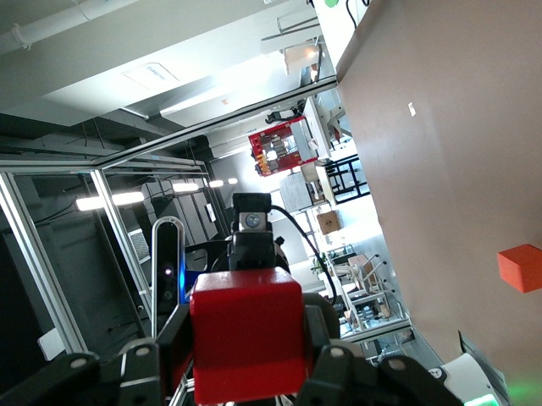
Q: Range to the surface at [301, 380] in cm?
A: Approximately 14.2 centimetres
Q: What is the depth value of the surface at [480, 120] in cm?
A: Approximately 54.3 centimetres
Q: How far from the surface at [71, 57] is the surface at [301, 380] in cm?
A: Approximately 323.9 centimetres
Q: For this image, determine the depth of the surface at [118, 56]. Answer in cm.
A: Approximately 263.6 centimetres
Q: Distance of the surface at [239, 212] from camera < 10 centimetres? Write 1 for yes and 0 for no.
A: 0
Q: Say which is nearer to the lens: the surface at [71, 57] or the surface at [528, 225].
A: The surface at [528, 225]
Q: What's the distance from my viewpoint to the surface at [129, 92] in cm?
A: Approximately 319.9 centimetres
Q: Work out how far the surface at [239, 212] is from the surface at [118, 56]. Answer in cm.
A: Approximately 295.3 centimetres
